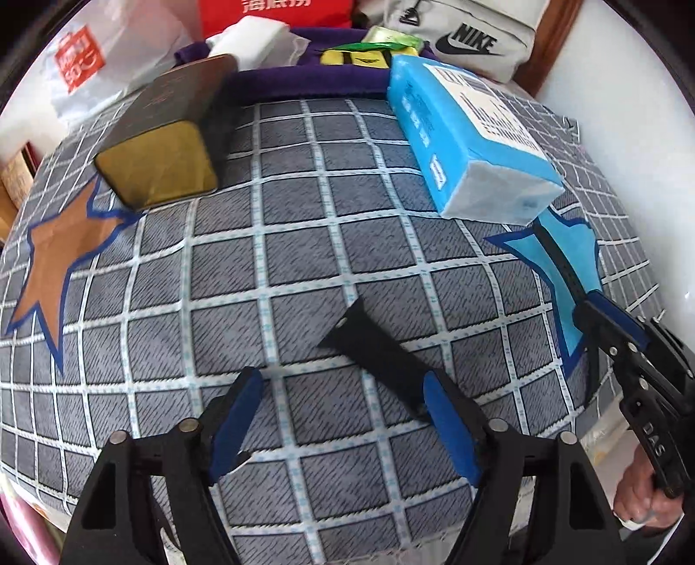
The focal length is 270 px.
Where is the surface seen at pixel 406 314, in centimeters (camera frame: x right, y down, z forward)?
(3.2, 0.6, 13.3)

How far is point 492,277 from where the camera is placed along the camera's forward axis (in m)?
0.145

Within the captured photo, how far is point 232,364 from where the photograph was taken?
0.382 ft

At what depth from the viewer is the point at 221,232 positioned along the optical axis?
0.454 feet

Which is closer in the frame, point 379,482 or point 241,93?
point 379,482

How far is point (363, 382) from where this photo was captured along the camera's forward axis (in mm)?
122

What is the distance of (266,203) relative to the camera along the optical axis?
148 mm

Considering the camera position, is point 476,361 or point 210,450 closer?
point 210,450

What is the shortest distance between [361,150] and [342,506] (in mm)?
219

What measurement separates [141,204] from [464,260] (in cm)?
21.8

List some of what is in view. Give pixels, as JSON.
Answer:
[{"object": "orange star", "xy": [57, 260]}]

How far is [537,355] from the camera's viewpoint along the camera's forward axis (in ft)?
0.440

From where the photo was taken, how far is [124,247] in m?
0.130

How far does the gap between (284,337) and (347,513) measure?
92 millimetres

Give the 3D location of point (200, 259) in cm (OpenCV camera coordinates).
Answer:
(-7.9, -2.4, 13.2)

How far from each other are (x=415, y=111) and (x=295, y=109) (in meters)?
0.103

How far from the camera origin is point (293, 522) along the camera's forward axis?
0.092 meters

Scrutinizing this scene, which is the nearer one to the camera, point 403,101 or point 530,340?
point 530,340
